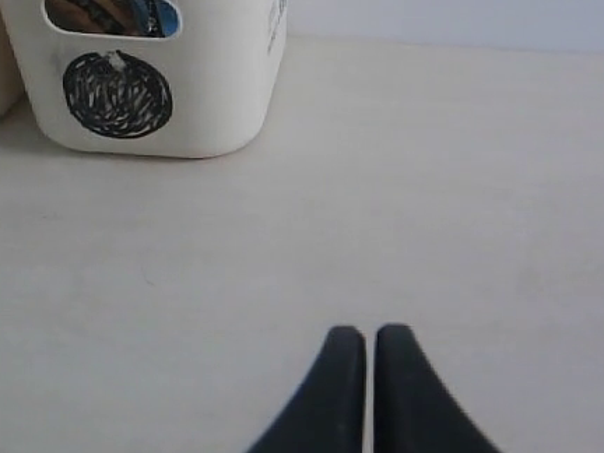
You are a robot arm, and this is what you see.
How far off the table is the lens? 26.8cm
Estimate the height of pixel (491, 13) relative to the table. 3.6cm
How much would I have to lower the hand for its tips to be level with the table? 17.2cm
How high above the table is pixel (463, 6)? 4.0cm
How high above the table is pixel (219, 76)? 6.7cm
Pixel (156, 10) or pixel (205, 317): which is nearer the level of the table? pixel (205, 317)
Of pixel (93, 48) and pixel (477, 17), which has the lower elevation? pixel (477, 17)
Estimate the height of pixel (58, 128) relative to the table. 2.1cm
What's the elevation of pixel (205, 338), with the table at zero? 0.0cm
